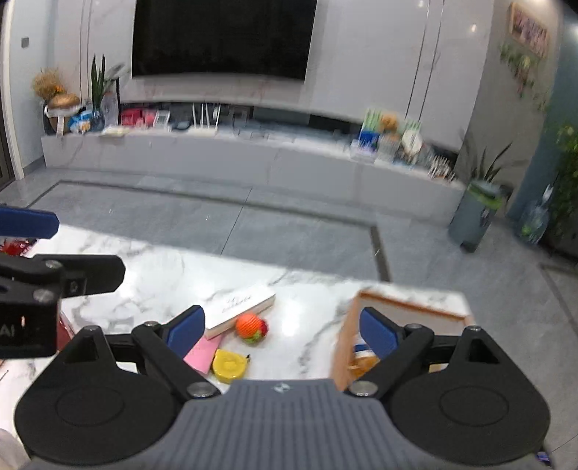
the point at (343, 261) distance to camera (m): 1.26
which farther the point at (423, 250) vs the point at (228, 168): point at (228, 168)
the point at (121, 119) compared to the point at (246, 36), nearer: point at (246, 36)
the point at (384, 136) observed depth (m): 1.56
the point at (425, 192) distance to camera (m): 1.60
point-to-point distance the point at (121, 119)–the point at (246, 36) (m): 1.13
